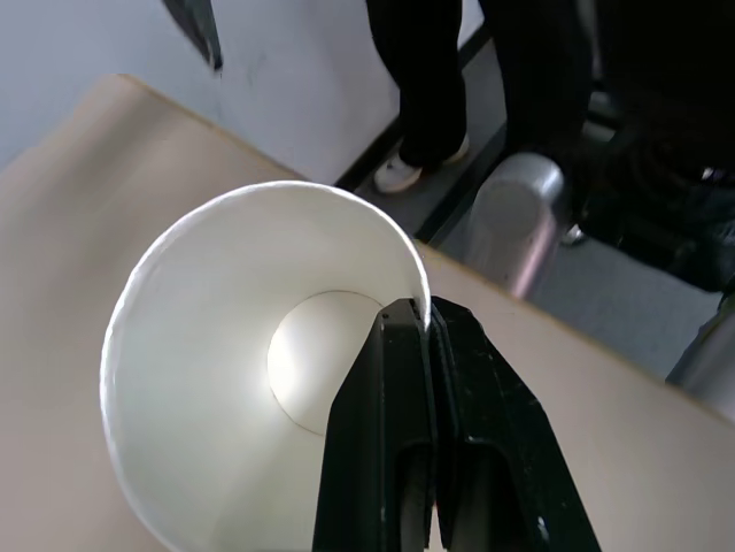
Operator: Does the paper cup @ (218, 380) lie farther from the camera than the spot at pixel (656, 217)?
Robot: No.
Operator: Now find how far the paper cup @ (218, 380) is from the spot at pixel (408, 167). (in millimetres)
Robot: Around 1046 millimetres.
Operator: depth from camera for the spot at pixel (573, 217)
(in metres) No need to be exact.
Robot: That's 0.42 metres.
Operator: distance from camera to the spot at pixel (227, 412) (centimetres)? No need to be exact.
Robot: Maybe 13 centimetres.
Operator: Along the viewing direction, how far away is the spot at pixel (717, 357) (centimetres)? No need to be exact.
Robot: Close to 38 centimetres.
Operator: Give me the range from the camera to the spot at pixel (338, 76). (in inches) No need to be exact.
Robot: Looks like 36 inches.
